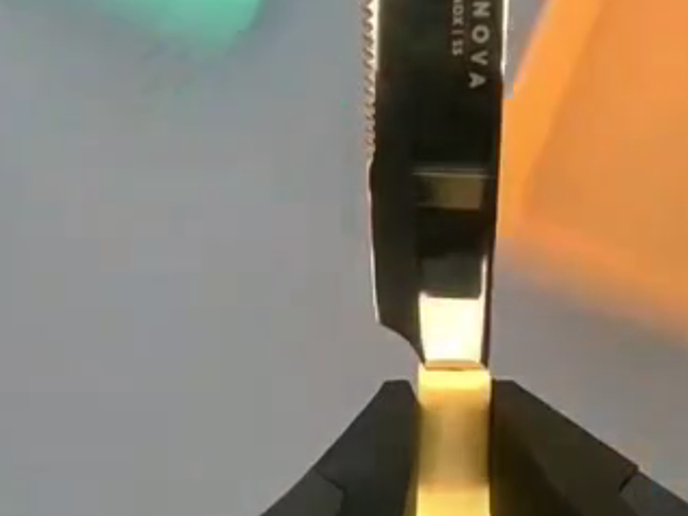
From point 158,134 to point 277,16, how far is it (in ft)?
0.224

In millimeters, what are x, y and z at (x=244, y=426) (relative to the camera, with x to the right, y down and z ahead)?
(-37, 64, 263)

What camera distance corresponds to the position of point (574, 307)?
24.7 centimetres

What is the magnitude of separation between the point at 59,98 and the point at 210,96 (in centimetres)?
6.7

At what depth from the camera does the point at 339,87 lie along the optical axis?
279 millimetres

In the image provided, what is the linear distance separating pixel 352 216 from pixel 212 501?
12.0 centimetres

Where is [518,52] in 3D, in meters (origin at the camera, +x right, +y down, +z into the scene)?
(0.067, -0.078, 0.266)

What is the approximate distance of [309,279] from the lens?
0.268 meters

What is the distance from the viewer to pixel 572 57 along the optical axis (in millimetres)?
262

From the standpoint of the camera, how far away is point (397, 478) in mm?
71

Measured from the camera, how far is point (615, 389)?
24.0cm

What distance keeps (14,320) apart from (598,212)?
0.766 ft

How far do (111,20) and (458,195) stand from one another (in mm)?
262

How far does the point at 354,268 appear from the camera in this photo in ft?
0.871

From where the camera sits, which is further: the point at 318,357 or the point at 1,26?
the point at 1,26

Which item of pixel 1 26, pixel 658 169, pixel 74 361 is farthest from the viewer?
pixel 1 26

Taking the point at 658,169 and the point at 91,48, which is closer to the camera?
the point at 658,169

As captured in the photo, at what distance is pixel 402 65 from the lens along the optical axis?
8.1cm

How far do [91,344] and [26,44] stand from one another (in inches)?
5.27

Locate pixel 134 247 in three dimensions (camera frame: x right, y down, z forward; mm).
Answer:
(-83, -4, 284)

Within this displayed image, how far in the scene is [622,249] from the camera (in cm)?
24.7

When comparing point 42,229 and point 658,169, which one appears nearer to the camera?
point 658,169

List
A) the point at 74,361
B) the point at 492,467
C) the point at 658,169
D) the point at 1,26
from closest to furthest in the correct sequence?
the point at 492,467 → the point at 658,169 → the point at 74,361 → the point at 1,26
